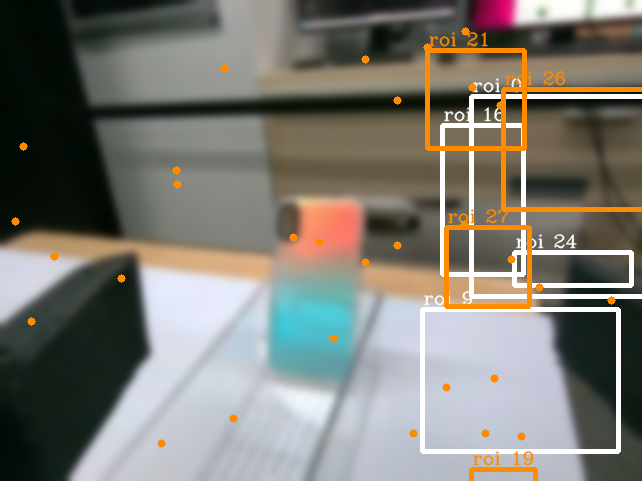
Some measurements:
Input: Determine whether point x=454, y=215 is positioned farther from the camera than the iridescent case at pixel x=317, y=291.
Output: yes
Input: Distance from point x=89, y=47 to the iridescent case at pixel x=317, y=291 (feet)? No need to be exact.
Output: 6 ft
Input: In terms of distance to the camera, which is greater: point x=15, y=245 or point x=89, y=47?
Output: point x=89, y=47
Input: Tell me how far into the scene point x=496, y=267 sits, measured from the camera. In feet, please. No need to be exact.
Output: 6 ft
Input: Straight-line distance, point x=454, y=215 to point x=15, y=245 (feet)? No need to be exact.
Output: 6 ft
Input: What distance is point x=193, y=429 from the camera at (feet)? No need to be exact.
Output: 1 ft
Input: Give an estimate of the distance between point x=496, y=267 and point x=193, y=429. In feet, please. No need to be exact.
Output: 5 ft
